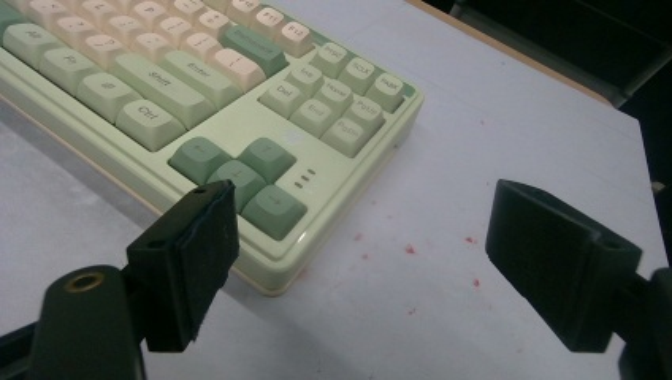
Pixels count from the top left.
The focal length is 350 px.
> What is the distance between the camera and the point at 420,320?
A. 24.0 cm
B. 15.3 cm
B. 15.3 cm
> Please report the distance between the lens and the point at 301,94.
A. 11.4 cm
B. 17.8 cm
B. 17.8 cm
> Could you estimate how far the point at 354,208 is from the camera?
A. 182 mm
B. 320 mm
A. 182 mm
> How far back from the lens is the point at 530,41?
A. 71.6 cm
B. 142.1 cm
B. 142.1 cm
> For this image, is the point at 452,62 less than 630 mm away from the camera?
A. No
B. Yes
B. Yes
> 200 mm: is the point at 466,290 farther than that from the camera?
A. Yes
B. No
B. No
